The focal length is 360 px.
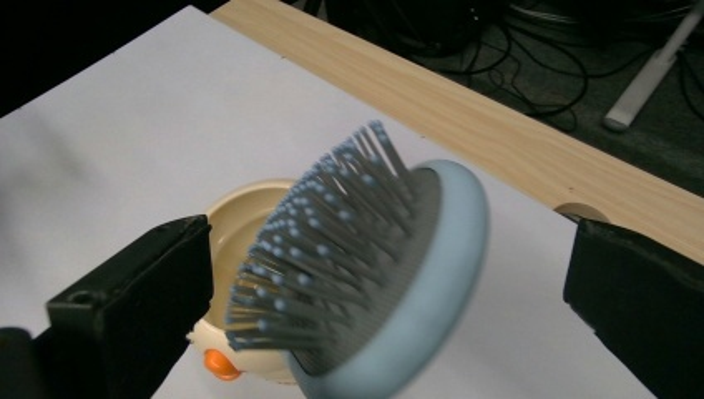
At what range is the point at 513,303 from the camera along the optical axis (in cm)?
24.6

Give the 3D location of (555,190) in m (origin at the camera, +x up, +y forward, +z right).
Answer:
(0.008, 0.311, 0.177)

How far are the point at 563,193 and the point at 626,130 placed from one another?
1.096 metres

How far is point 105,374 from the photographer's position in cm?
5.5

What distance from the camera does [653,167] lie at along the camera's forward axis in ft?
3.477

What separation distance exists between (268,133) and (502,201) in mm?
225

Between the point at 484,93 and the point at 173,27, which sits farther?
the point at 484,93

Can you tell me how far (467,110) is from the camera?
1.219 ft

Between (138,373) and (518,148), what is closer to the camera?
(138,373)

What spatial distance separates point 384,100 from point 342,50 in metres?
0.104

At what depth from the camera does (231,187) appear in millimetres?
328

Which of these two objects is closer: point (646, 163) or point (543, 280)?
point (543, 280)

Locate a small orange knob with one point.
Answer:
(218, 364)

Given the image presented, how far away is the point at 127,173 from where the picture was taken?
0.352 meters

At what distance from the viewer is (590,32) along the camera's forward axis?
53.10 inches

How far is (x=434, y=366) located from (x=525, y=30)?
1.577 metres

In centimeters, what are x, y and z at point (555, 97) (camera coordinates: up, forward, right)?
(35.4, 124.2, 70.6)

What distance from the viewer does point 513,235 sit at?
272 millimetres
